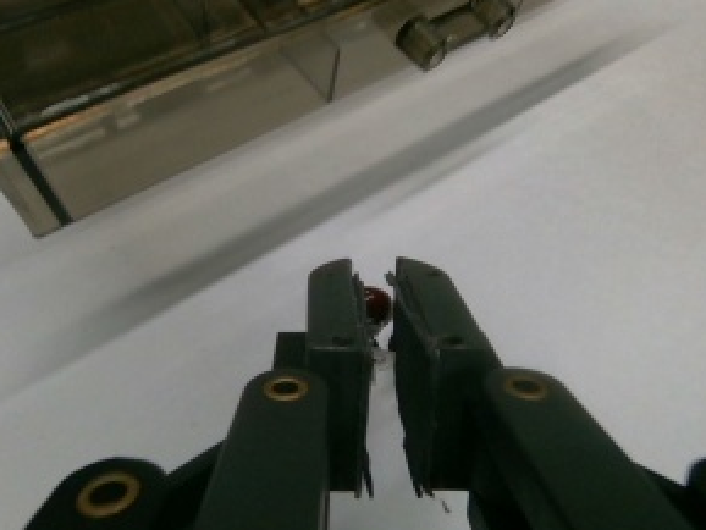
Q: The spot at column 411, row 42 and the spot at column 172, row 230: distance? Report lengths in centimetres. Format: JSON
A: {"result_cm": 8.5}
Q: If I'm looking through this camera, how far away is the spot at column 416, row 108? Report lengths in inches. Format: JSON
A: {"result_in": 7.7}
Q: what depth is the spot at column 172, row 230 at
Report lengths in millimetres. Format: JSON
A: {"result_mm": 157}
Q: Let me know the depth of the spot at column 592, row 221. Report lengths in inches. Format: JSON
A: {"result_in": 7.0}
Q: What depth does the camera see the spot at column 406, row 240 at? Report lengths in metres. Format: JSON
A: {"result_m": 0.165}
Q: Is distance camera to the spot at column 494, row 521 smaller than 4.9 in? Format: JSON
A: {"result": true}
